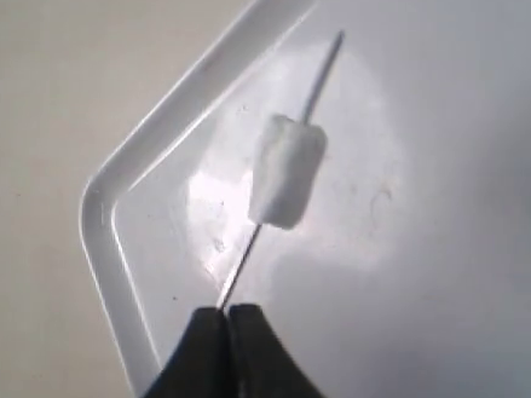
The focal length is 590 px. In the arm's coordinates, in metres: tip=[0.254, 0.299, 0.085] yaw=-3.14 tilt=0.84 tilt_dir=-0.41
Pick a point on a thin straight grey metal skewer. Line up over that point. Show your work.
Thin straight grey metal skewer: pixel (322, 79)
Spot straight below the gripper: (442, 290)
Error right in the image ~ -0.050 m
Error up in the image ~ 0.070 m
Image right, in the arm's axes = (cos(yaw), sin(yaw)) = (cos(-3.14), sin(-3.14)) = (-1.000, -0.002)
Image up, in the arm's axes = (-sin(yaw), cos(yaw)) = (0.002, -1.000)
Move = error right * image right + error up * image up = -0.050 * (-1.000, -0.002) + 0.070 * (0.002, -1.000) = (0.050, -0.070) m
Goal = tip + move = (0.254, 0.299) + (0.050, -0.070) = (0.304, 0.229) m
Distance to move = sqrt(0.050**2 + (-0.070)**2) = 0.086 m
Lined up before the move (within 0.02 m)? 0.086 >= 0.02, so no
